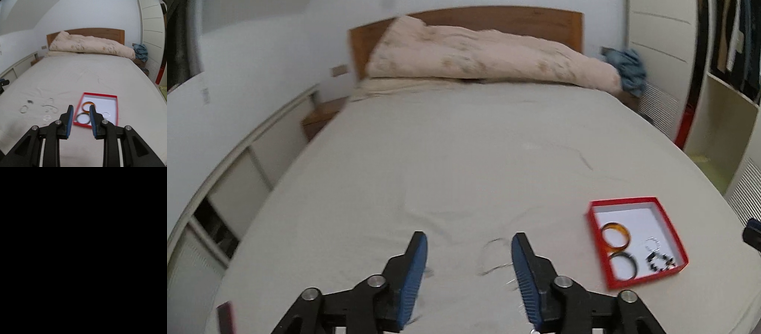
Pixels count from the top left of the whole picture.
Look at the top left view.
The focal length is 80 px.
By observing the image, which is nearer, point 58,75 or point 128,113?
point 128,113

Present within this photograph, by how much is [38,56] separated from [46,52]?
31.1 centimetres

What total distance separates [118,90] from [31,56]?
2.118 metres

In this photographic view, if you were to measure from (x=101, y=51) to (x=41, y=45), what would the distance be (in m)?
1.618

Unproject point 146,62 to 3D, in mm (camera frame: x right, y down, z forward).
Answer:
(1341, -462, 1235)

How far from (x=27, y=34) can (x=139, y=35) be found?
269.4cm

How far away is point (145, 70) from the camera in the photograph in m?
1.256

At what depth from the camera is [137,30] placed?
119.3 cm

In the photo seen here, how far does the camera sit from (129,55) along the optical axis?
110.7cm

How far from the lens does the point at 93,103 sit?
43.4 centimetres

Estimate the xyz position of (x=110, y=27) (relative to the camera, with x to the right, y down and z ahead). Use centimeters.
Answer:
(59.2, -122.8, 131.2)

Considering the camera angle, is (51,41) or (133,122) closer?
(133,122)

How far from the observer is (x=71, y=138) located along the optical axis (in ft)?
0.923

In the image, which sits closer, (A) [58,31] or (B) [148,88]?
(B) [148,88]

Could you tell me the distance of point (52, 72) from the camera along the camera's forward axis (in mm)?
831

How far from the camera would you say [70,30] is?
57.57 inches

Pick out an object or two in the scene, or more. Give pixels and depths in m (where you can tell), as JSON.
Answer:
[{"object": "thin silver ring", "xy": [106, 114]}, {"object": "red box", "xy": [116, 109], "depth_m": 0.366}, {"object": "orange bangle", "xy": [85, 103]}, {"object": "dark bangle", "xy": [82, 118]}, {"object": "white sheet", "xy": [82, 77], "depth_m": 0.690}, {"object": "pink duvet", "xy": [88, 44], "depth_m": 1.235}]

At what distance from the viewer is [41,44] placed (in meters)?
1.754
